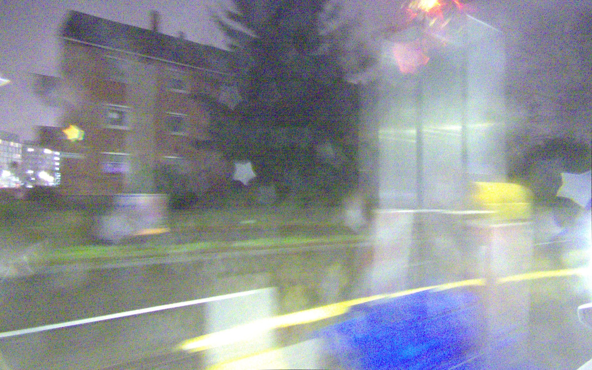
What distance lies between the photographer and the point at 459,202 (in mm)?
2720

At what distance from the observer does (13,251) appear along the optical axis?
7.94 m

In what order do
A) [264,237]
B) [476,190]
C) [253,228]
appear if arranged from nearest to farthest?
[476,190], [264,237], [253,228]

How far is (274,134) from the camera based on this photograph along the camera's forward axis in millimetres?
14122

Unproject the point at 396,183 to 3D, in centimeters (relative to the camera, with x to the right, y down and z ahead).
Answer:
(106, -4, 328)

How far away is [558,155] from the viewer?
28180 mm

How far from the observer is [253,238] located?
8249 millimetres

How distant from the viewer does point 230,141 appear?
13804 mm

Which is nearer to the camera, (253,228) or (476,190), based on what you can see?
(476,190)

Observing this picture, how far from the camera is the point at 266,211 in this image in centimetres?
1151

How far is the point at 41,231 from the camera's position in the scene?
8258mm

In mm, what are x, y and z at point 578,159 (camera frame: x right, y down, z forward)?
(25563, -2439, 27713)

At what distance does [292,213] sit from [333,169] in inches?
92.0

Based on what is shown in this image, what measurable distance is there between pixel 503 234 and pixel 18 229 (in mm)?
10829

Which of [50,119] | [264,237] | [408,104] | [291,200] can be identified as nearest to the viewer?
[408,104]

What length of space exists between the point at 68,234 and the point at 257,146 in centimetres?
738

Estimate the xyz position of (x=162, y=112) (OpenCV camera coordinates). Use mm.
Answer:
(-8788, -4650, 19610)

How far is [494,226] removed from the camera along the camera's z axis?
2.21m

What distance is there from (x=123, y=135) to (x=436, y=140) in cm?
1977

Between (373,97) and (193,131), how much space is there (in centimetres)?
1893

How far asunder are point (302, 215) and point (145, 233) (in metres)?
6.48

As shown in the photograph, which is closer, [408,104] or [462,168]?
[462,168]

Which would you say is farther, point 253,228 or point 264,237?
point 253,228
